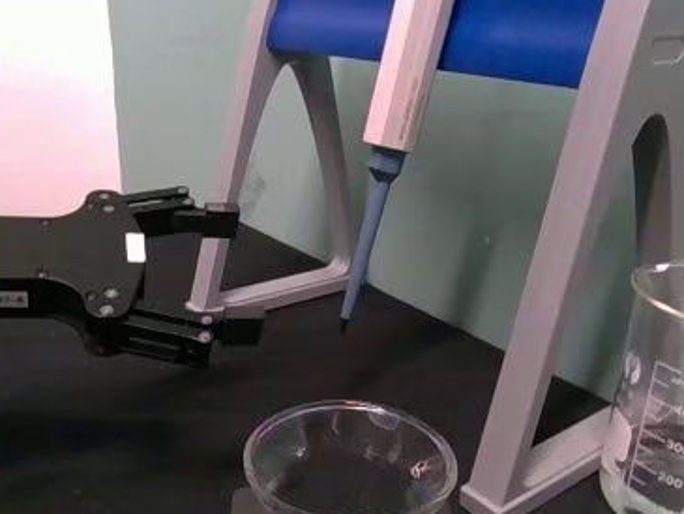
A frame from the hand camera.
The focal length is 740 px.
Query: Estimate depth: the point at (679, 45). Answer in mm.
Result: Roughly 334 mm
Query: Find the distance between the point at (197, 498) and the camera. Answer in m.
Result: Roughly 0.363 m
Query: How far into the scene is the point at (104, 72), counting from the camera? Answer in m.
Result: Roughly 1.023 m
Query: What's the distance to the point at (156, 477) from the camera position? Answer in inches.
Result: Roughly 14.9 in
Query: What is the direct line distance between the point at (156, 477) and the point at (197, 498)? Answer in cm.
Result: Roughly 2.9 cm
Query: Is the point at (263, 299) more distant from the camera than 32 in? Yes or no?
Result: No
